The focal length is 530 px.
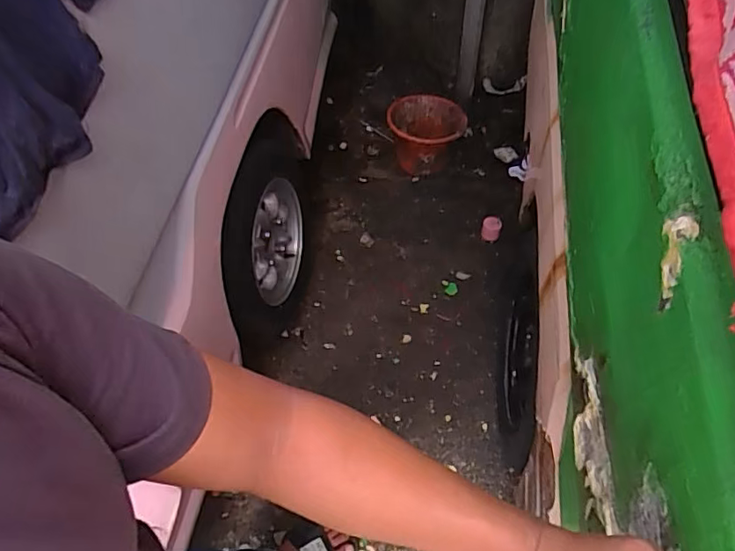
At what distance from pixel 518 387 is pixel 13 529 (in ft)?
3.920

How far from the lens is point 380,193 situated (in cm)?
177.6

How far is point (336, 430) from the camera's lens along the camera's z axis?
0.390m

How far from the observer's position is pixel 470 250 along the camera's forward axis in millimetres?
1651

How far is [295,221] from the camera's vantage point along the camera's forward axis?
150.2 cm

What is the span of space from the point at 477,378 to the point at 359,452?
3.560 feet

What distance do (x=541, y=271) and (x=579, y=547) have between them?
0.579 metres

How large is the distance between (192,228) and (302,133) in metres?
0.507

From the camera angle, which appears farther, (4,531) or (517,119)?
(517,119)

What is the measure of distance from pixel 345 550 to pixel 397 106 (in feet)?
4.408

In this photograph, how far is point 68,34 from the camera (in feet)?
2.088

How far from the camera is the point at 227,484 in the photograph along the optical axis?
0.355 metres

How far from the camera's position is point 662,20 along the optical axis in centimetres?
51.9

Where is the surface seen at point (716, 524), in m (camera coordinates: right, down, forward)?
(0.226, 0.161, 0.325)

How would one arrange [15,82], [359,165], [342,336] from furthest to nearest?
[359,165], [342,336], [15,82]

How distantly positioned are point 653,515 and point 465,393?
3.312 feet

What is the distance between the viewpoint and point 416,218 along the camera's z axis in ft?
5.657

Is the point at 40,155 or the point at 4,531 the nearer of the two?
the point at 4,531

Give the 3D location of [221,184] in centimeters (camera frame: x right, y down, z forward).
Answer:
(-28.1, -17.7, 106.8)

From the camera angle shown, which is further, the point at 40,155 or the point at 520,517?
the point at 40,155

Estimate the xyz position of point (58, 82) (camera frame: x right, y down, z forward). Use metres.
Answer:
(-0.339, -0.214, 0.620)

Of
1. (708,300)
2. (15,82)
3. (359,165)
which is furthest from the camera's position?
(359,165)

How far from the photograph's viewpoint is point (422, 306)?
154.9 centimetres
